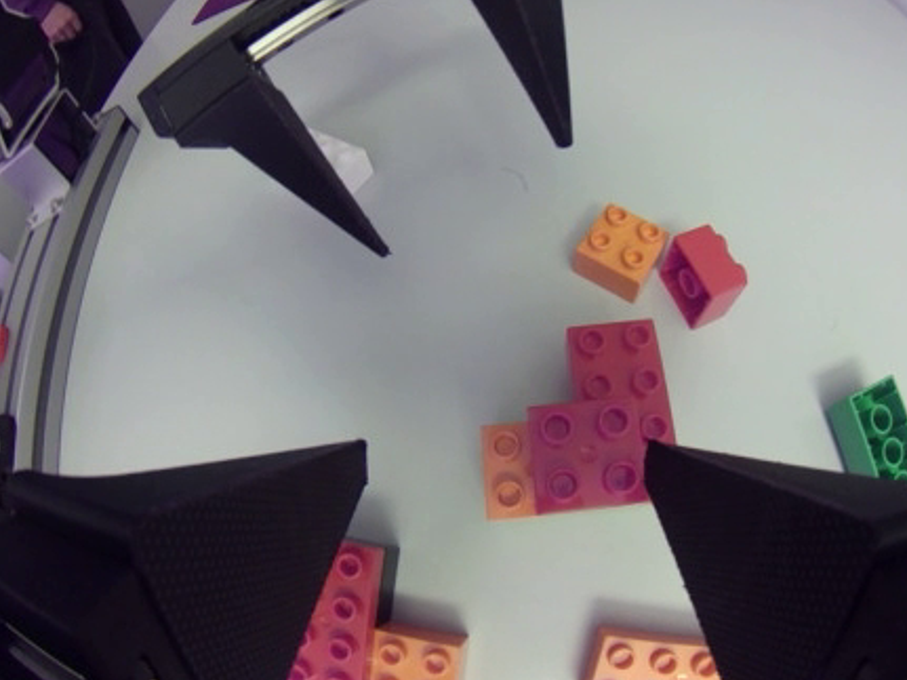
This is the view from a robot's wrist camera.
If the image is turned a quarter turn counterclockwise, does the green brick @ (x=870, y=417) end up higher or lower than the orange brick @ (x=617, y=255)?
higher
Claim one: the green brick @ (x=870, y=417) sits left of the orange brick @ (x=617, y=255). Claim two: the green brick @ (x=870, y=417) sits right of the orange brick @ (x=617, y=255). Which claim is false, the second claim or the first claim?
the first claim
